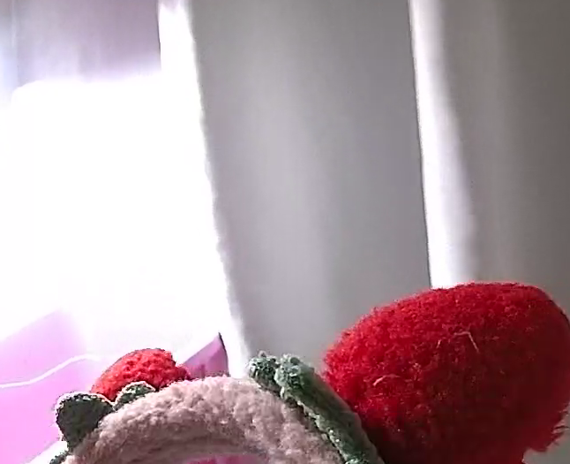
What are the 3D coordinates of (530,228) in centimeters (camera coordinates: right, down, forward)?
(12.4, -0.7, 26.0)

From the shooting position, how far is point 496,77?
235mm

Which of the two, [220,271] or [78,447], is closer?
[78,447]

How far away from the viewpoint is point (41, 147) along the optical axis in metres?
0.527

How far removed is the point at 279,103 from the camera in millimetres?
362

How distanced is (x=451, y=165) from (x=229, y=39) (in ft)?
0.608

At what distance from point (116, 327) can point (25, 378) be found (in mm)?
121

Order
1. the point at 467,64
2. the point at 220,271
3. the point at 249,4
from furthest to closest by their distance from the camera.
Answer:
the point at 220,271 > the point at 249,4 > the point at 467,64

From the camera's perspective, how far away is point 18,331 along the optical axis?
52.9 centimetres

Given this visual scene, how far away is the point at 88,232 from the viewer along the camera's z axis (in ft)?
1.829

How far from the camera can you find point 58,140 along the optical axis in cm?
52.4

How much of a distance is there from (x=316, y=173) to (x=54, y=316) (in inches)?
14.00

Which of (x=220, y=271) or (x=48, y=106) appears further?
(x=48, y=106)

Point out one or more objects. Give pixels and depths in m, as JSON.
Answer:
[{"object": "pink headband", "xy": [193, 437], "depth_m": 0.114}]

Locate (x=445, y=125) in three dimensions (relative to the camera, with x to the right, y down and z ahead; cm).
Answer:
(6.9, -5.0, 23.5)

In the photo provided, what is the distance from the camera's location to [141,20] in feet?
1.541

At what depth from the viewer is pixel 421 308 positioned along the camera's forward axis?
4.73 inches

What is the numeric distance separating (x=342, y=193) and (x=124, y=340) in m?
0.290
